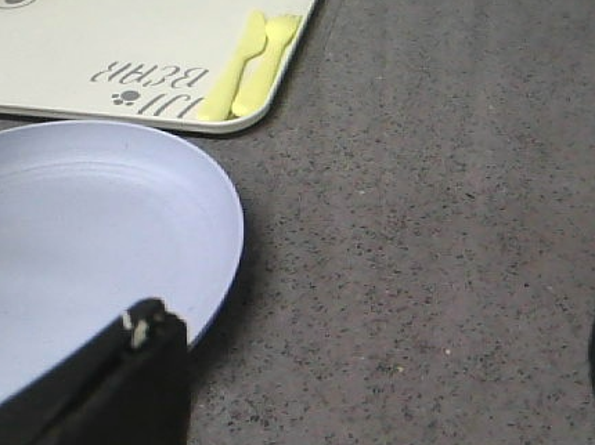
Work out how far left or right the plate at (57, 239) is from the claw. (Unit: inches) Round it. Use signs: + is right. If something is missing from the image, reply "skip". -7
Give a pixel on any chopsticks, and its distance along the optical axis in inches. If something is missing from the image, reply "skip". skip
